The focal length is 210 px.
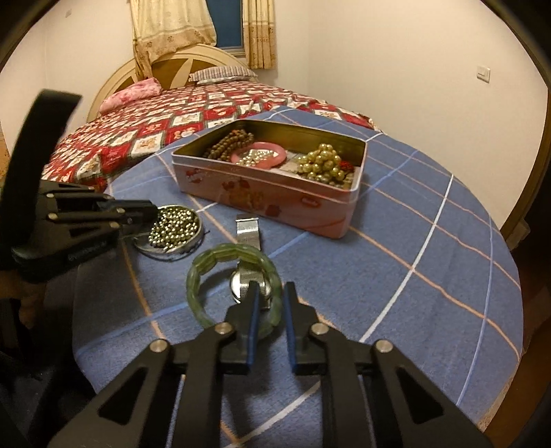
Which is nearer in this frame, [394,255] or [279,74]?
[394,255]

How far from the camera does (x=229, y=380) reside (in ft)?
0.31

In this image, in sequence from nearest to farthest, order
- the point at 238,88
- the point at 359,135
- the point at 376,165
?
the point at 376,165, the point at 359,135, the point at 238,88

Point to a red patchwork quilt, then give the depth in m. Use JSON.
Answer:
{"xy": [172, 114], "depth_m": 0.532}

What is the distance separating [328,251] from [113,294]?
177 mm

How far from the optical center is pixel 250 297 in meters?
0.10

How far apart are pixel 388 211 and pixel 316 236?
0.10 m

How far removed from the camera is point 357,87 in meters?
1.39

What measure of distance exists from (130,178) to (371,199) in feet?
1.04

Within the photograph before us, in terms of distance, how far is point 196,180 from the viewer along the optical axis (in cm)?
21.1

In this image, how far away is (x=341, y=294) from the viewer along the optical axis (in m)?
0.14

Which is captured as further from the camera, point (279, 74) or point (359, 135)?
point (279, 74)

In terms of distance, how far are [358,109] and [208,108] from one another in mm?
1570

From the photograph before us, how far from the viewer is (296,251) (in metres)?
0.17

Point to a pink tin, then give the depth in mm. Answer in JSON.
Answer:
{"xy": [276, 202], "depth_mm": 182}

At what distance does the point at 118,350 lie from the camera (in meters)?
0.10

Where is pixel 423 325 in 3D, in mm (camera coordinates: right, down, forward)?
(114, 67, 114)

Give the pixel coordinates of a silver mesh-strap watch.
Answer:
(248, 234)

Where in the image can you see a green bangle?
(220, 255)

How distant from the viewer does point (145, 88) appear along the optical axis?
4.178 feet

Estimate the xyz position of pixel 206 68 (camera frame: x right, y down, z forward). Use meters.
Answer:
(-0.646, -1.738, 1.615)
